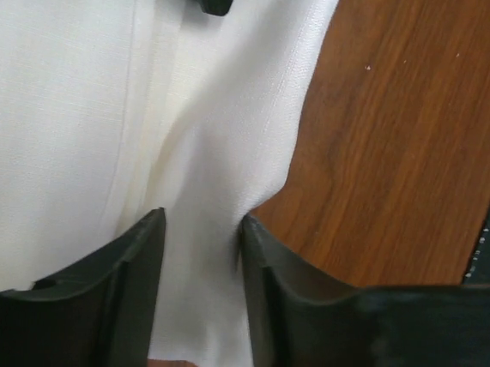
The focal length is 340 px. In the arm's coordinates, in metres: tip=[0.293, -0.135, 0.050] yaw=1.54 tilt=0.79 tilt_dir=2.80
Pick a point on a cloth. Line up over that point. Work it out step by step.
Cloth: pixel (118, 103)
Where the gripper would land: (196, 212)
Error right in the image ≈ -0.034 m
Error up in the image ≈ 0.051 m
Image right, in the arm's axes = (cos(yaw), sin(yaw)) = (cos(1.54), sin(1.54)) = (0.031, 1.000)
Image up, in the arm's axes = (-sin(yaw), cos(yaw)) = (-1.000, 0.031)
Move = error right × image right + error up × image up = -0.034 × (0.031, 1.000) + 0.051 × (-1.000, 0.031) = (-0.052, -0.032) m
Target = tip + move = (0.293, -0.135) + (-0.052, -0.032) = (0.241, -0.167) m
Length of the move = √((-0.052)² + (-0.032)²) = 0.061 m
Already lined up (within 0.02 m)? 0.061 ≥ 0.02, so no
